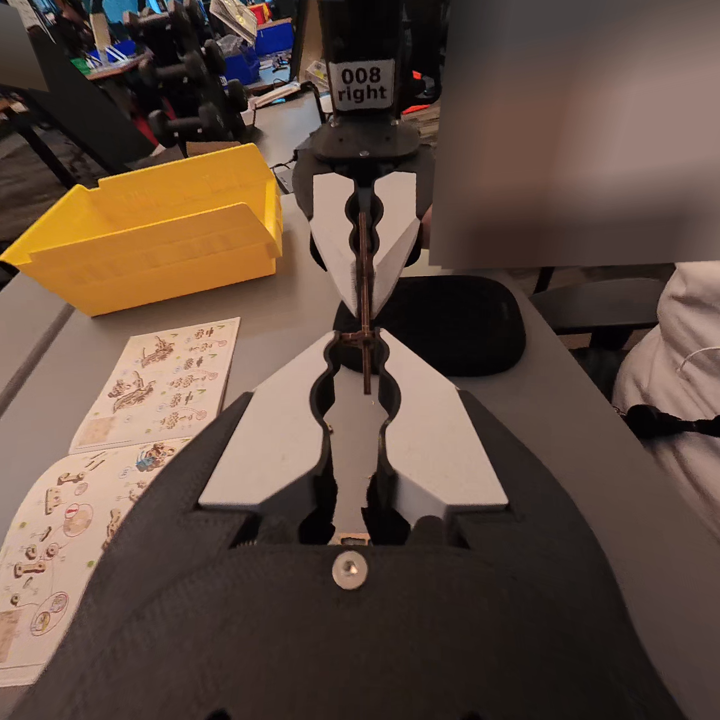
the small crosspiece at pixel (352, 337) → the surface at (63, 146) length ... 518 centimetres
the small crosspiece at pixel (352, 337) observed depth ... 14 centimetres
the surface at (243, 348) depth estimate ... 34 centimetres
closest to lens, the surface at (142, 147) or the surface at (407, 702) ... the surface at (407, 702)
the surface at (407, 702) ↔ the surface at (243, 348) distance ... 33 centimetres
